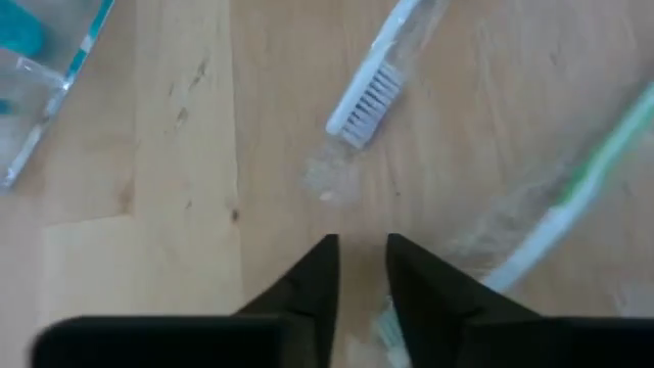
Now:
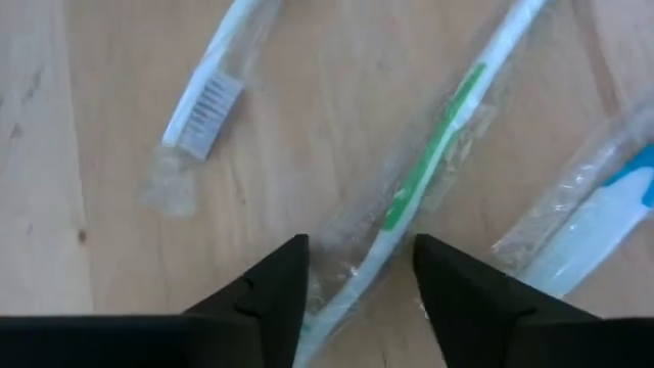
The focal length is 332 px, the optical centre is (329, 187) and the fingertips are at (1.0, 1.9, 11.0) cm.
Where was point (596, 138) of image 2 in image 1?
out of view
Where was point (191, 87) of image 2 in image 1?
[359, 78]
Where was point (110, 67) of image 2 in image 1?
[272, 61]
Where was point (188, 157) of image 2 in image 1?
[347, 145]
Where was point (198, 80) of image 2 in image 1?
[367, 71]
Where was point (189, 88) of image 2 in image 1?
[357, 79]
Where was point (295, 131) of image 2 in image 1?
[455, 124]
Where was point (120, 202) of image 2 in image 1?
[274, 186]
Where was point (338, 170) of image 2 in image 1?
[500, 165]
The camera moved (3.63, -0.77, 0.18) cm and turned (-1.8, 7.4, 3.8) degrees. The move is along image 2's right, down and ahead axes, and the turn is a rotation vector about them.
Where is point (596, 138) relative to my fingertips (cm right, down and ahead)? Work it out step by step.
In image 1: out of view, so can't triangulate
Estimated depth ≈ 10.1 cm
Right of the camera = (x - centre x) × depth / focal length = (596 - 329) × 10.1 / 332 = 8.1 cm
Down from the camera = (y - centre y) × depth / focal length = (138 - 187) × 10.1 / 332 = -1.5 cm
Offset = (right, down, depth) - fingertips = (8.1, -1.5, 10.1) - (1.0, 1.9, 11.0) = (7.1, -3.4, -0.9) cm
Between the fingers? no
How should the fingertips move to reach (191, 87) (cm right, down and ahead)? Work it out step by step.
In image 1: (359, 78)
Lens distortion: small
Without the rotation = (359, 78) rotated by (1.8, -7.4, -3.8) degrees = (308, 66)
Parallax in x = 308 - 191 = 117 px
Pixels from centre = 308 - 329 = -21 px
Depth = (focal length × move right - pixels from centre × move ahead) / parallax = (332 × 3.63 - (-21) × 0.18) / 117 = (1205.16 - (-3.78)) / 117 = 1208.94 / 117 = 10.3 cm
Right of the camera = (x - centre x) × depth / focal length = (191 - 329) × 10.3 / 332 = -4.3 cm
Down from the camera = (y - centre y) × depth / focal length = (87 - 187) × 10.3 / 332 = -3.1 cm
Offset = (right, down, depth) - fingertips = (-4.3, -3.1, 10.3) - (1.0, 1.9, 11.0) = (-5.3, -5.0, -0.7) cm
Between the fingers? no
